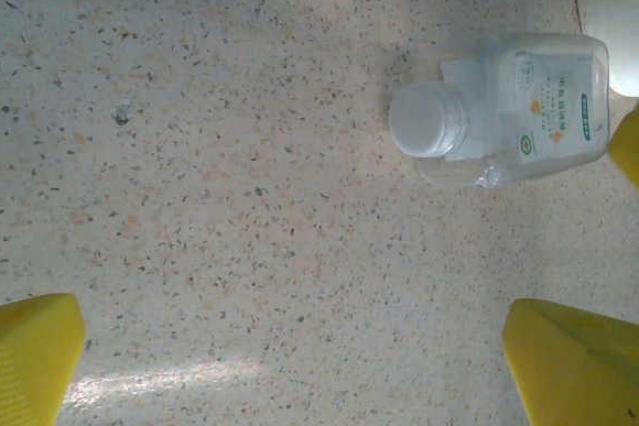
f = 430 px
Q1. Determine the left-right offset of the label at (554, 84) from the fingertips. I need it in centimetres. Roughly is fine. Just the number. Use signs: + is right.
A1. 15

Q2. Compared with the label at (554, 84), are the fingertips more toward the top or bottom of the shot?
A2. bottom

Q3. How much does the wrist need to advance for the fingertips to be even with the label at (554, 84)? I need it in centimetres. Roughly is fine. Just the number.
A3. 18

